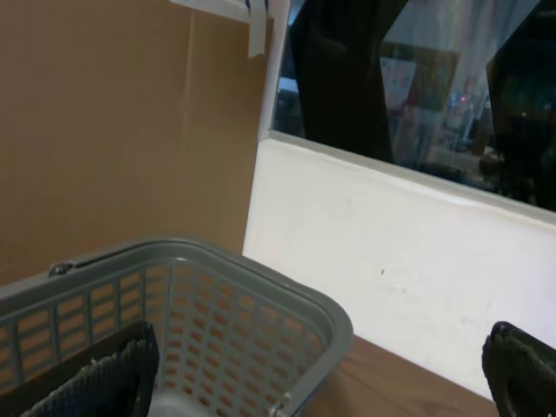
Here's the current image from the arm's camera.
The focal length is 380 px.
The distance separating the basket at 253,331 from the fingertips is 16.0 inches.
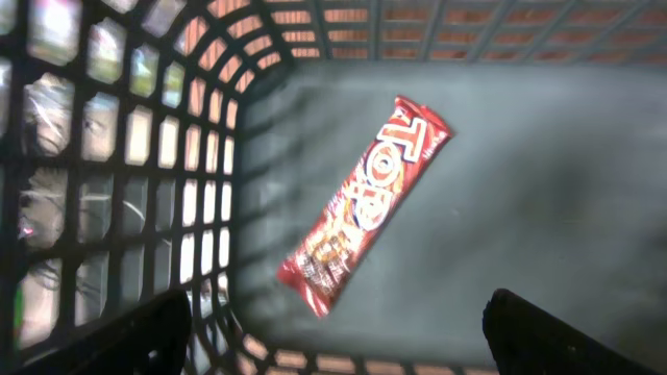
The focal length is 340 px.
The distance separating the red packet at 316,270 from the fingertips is 6.7 inches.
